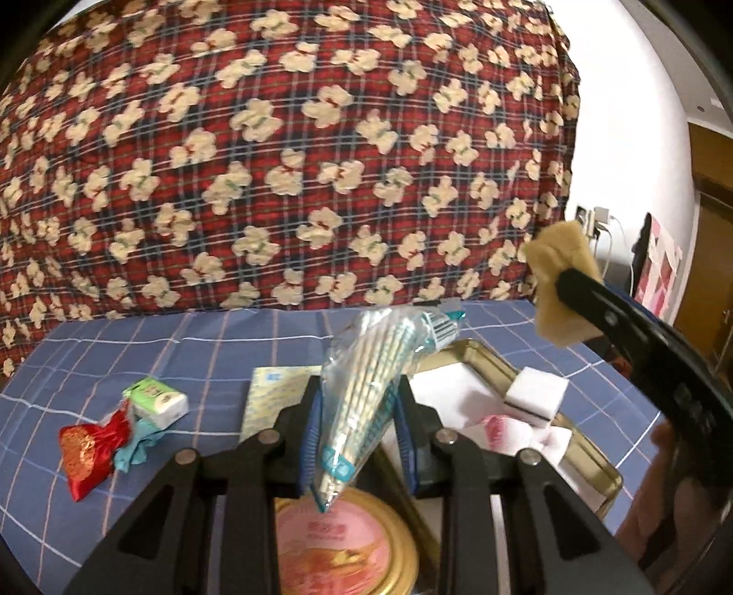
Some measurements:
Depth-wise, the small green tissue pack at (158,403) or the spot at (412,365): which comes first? The nearer one is the spot at (412,365).
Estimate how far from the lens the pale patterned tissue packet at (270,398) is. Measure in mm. It's roughly 235 millimeters from the lens.
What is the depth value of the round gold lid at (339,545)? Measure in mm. About 126 millimeters from the camera.
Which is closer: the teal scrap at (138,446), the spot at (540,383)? The teal scrap at (138,446), I think.
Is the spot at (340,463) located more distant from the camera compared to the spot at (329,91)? Nope
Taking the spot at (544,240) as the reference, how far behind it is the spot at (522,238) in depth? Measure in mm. That's about 462 millimeters.
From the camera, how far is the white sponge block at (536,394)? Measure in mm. Its depth is about 237 millimeters.
